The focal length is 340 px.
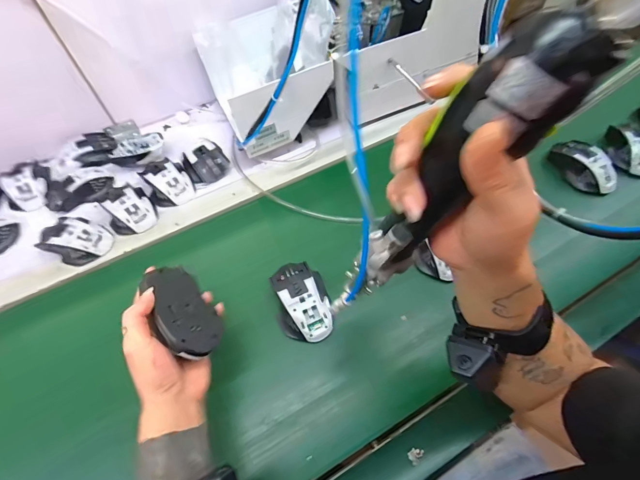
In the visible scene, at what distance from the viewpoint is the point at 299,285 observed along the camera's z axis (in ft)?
1.51

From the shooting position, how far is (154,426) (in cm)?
30.7

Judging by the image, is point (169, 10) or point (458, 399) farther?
point (169, 10)

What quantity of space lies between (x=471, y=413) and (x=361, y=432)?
0.617 feet

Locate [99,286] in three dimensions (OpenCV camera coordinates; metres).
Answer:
(-0.378, 0.079, 0.579)

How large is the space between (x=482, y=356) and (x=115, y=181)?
0.65 metres

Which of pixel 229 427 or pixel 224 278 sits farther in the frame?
pixel 224 278

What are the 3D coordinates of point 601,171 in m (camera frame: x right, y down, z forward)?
(0.480, -0.117, 0.577)

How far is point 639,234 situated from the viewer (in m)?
0.30

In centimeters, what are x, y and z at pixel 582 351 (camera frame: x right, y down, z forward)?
(23.9, 10.1, 30.7)

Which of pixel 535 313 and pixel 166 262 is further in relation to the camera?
pixel 166 262

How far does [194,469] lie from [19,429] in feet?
1.09

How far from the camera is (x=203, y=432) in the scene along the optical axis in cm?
32.3

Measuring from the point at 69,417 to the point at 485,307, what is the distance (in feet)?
1.91

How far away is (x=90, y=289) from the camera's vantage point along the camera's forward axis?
1.868ft

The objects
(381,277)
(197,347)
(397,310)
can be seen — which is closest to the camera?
(381,277)

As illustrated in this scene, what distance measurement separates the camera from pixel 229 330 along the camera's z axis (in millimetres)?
696

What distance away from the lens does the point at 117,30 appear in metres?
0.55

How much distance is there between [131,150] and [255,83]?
0.27 meters

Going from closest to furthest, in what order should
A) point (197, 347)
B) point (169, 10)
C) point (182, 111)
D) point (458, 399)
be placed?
1. point (197, 347)
2. point (458, 399)
3. point (169, 10)
4. point (182, 111)

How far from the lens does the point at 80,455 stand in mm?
481

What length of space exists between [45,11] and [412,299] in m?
0.69

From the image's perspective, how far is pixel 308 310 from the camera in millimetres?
452
